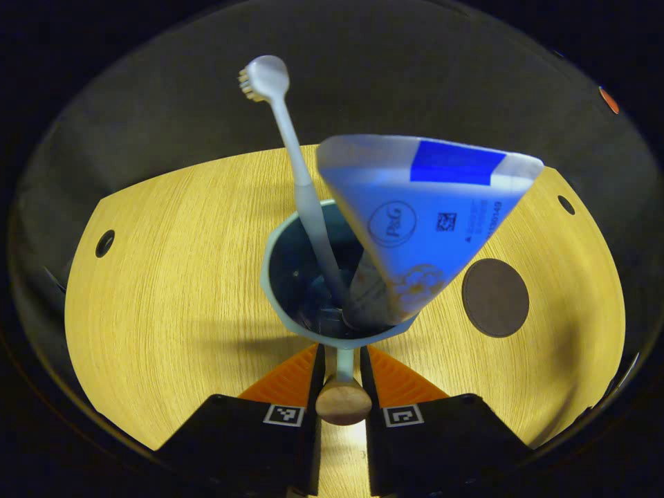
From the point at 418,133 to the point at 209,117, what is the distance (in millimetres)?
322

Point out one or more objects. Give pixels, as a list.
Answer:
- counter (171, 290)

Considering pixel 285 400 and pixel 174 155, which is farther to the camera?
pixel 174 155

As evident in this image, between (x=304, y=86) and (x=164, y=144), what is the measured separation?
240mm

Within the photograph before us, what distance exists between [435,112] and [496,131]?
149 mm

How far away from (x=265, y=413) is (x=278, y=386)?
2.4cm

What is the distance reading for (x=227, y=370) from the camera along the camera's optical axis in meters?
0.191

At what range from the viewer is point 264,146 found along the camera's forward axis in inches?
12.00

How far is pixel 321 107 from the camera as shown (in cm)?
24.3

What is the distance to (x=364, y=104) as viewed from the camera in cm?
24.1

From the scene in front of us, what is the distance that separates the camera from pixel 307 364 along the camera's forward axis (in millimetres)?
110

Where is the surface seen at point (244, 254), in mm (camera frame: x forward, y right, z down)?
(262, -110, 8)

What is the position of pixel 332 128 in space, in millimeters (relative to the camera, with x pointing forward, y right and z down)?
(283, 0, -203)

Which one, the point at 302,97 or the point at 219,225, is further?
the point at 219,225

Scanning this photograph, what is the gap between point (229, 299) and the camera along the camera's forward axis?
0.234 metres

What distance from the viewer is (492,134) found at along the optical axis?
0.905 ft

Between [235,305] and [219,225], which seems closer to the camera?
[235,305]

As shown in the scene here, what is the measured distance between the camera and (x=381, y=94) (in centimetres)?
22.3
